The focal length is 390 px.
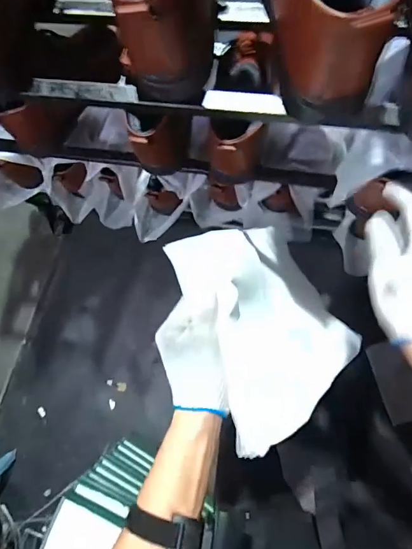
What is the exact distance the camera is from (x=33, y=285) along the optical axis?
1508 mm

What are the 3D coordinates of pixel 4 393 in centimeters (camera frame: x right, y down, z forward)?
(-80.3, 46.8, 153.4)

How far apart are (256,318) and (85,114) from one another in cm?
52.6

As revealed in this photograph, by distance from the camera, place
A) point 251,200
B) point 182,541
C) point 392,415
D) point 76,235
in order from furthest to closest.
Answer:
point 76,235, point 392,415, point 251,200, point 182,541

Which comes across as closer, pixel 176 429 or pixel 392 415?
pixel 176 429

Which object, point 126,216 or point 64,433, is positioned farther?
point 64,433

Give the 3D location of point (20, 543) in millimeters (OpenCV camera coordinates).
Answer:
(-687, 983, 1464)

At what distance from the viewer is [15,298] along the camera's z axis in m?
1.509

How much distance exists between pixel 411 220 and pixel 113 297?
126.5 cm

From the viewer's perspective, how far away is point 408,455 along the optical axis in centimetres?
131.1

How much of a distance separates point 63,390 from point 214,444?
126.8 centimetres

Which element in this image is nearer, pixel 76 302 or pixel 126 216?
pixel 126 216

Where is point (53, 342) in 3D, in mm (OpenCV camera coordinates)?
(-607, 267, 1532)

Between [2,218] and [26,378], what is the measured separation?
65.2 centimetres

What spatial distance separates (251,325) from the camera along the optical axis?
536 millimetres

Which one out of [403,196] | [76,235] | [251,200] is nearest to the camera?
[403,196]

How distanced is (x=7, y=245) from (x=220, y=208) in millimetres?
1140

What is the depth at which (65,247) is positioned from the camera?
1.504 metres

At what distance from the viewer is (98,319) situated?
1534mm

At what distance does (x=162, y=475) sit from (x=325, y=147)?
1.974 feet

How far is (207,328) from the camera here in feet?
1.435

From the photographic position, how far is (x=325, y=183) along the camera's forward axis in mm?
611

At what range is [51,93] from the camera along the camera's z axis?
1.413 feet
